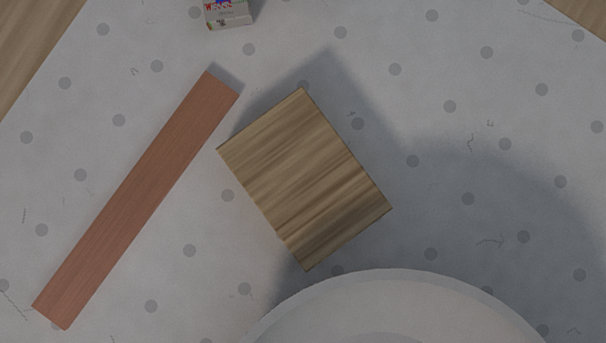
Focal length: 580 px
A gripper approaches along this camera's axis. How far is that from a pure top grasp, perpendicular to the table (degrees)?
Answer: 2
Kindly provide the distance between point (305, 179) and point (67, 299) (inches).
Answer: 5
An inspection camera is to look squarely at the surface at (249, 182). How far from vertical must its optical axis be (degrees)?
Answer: 0
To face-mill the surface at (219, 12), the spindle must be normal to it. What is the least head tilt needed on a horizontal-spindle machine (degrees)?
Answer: 90
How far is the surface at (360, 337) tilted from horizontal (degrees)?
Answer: 2
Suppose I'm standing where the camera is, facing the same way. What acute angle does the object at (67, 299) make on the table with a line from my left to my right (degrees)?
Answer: 54
